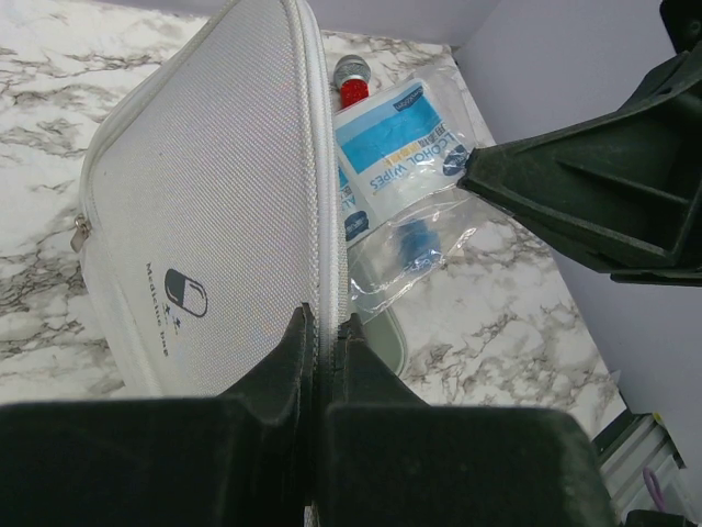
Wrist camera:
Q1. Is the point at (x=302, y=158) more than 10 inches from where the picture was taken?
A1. no

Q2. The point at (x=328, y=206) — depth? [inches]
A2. 5.5 inches

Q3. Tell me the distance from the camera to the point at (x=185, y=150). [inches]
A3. 7.9 inches

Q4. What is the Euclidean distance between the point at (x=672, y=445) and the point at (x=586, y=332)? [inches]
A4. 9.3 inches

